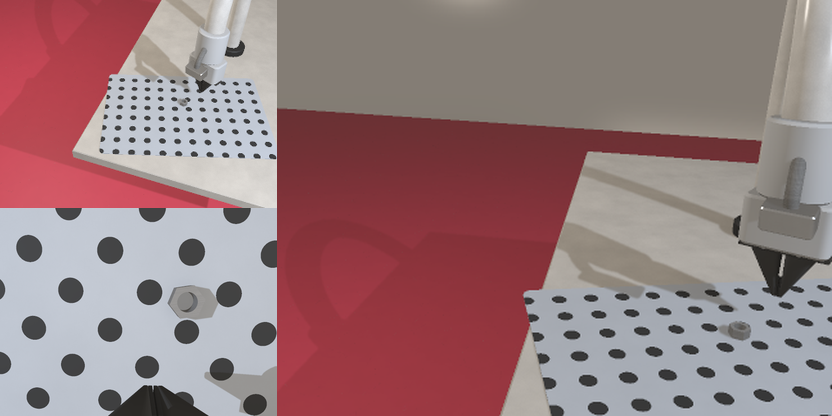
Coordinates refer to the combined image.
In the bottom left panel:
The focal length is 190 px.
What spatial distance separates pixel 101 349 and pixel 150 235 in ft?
0.274

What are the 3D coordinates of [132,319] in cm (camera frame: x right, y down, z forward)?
(-0.4, 0.5, 12.9)

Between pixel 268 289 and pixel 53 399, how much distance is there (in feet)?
0.554

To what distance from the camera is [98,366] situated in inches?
5.28

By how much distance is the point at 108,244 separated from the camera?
122mm

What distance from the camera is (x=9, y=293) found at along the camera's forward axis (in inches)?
5.01

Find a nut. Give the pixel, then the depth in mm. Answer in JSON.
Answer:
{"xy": [195, 305], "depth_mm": 120}

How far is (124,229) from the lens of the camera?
0.120 m

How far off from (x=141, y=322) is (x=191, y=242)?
0.061m

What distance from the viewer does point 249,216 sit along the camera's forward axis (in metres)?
0.118

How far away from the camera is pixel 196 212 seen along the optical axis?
0.118m

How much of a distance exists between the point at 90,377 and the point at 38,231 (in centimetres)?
10.4

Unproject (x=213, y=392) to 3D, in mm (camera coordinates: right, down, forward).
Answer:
(54, 58, 136)

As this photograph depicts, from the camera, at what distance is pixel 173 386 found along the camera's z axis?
0.445 ft

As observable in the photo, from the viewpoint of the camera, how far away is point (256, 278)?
124 millimetres
